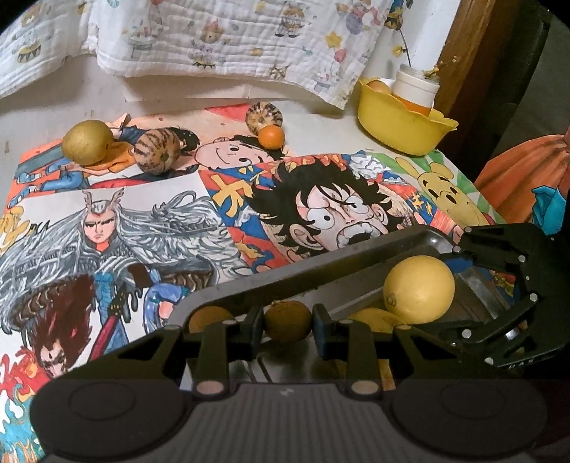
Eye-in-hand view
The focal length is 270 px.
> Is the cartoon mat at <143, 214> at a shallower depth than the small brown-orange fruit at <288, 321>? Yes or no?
No.
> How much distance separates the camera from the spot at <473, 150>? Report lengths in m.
0.602 meters.
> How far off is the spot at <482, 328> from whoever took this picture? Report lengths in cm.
13.9 centimeters.
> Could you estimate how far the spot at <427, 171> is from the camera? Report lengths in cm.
43.8 centimeters.
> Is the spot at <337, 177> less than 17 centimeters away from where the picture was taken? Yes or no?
No.
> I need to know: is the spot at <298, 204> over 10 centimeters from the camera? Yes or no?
Yes.
